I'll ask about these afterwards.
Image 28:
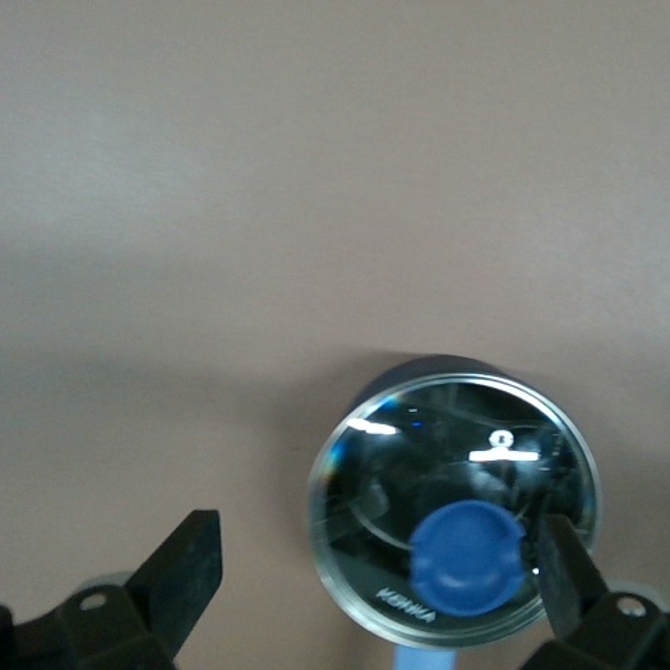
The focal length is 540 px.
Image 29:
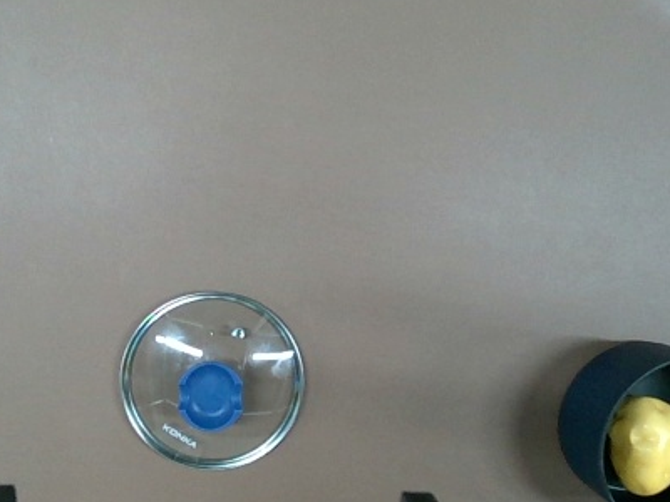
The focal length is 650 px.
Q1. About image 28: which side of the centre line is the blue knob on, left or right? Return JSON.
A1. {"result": "right"}

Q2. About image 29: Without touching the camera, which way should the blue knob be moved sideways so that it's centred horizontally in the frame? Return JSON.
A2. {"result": "right"}

